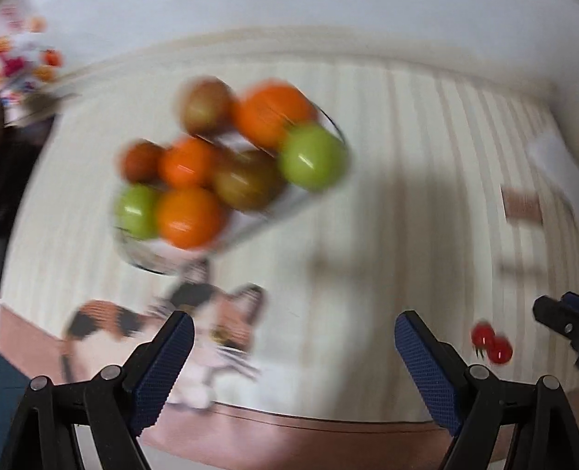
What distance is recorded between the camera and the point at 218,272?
0.288 metres

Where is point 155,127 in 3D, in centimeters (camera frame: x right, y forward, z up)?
(-19.9, 36.6, 15.9)

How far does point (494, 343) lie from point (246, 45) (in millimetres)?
518

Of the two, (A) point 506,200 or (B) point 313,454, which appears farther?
(A) point 506,200

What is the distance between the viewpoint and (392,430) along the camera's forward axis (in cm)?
21.7

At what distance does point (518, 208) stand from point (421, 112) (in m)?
0.184

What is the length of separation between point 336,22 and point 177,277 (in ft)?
1.335

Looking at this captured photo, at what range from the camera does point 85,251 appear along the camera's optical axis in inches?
12.30

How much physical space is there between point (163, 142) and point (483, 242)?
0.430 m

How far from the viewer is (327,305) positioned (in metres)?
0.267

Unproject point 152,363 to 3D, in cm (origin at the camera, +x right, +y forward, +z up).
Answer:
(-4.3, 7.5, -4.0)

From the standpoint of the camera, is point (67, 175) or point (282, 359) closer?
point (282, 359)

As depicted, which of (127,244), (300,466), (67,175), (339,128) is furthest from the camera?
(67,175)

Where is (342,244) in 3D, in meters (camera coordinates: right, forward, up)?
(0.054, 0.286, -0.009)

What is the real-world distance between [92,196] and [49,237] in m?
0.108

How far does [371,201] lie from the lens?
0.298 metres

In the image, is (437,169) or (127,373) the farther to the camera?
(437,169)

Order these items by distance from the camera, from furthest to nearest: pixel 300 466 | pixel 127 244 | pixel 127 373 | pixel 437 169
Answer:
pixel 437 169 > pixel 127 244 > pixel 300 466 > pixel 127 373

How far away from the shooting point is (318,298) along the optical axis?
0.886 ft

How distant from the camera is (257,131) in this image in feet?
0.859

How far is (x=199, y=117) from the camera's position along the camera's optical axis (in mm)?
265

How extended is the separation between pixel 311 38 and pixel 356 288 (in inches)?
14.10

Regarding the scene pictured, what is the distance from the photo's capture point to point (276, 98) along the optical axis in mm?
256
